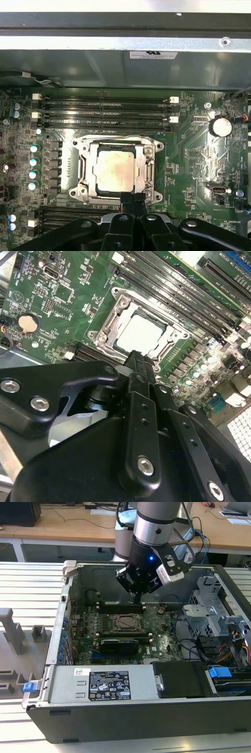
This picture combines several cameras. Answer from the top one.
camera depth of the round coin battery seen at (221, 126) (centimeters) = 24.4
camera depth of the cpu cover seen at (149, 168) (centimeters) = 24.4
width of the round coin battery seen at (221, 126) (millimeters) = 24
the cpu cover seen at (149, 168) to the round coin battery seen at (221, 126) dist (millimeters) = 89
